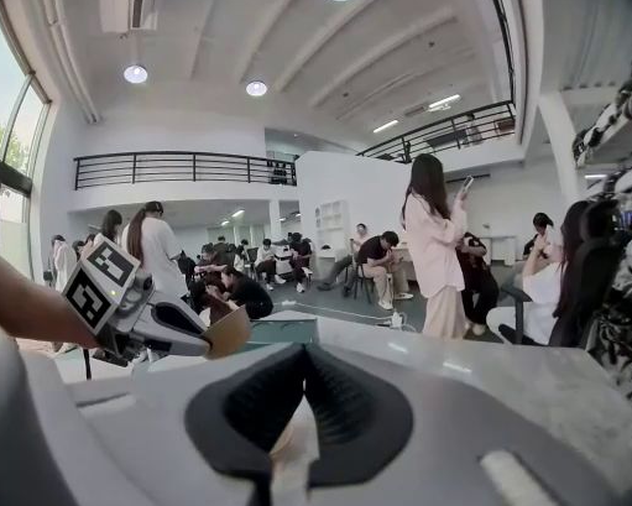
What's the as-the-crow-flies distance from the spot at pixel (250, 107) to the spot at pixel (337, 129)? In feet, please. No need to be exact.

About 12 ft

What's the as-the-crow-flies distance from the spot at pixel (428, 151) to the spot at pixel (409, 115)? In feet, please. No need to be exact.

About 10 ft

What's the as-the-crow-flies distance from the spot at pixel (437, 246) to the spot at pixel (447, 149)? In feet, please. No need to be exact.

About 16 ft

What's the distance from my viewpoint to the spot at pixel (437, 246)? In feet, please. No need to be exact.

About 3 ft

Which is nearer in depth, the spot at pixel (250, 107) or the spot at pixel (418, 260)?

The spot at pixel (418, 260)

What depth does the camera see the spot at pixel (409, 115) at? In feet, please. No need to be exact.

About 20 ft

